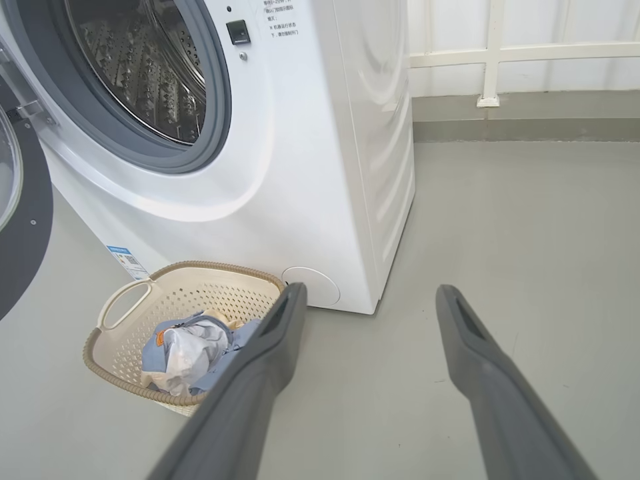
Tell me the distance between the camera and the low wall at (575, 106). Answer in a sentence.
That's 0.899 metres.

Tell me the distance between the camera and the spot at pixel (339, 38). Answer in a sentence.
That's 0.333 metres.

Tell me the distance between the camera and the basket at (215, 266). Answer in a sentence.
That's 0.598 metres.

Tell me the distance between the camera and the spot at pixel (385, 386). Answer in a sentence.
That's 0.482 metres.

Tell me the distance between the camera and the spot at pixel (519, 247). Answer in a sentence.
That's 0.621 metres.

